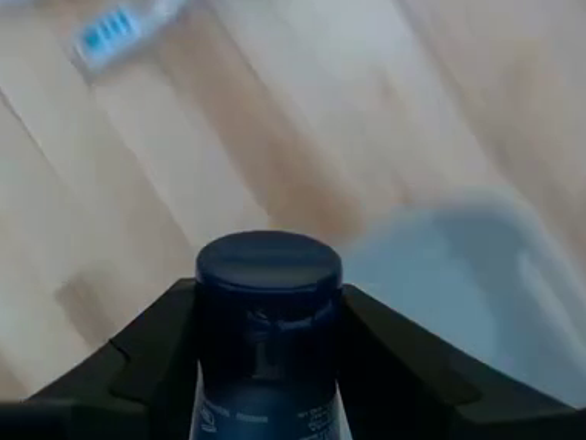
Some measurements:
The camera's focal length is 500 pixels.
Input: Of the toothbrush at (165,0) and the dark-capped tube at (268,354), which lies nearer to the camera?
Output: The dark-capped tube
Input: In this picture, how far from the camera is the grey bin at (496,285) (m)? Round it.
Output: 0.27 m
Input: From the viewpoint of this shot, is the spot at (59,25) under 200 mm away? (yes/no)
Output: No
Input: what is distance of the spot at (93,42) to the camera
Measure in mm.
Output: 247 mm
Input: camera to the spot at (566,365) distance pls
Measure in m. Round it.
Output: 0.28 m
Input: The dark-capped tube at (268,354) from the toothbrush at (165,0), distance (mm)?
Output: 223 mm
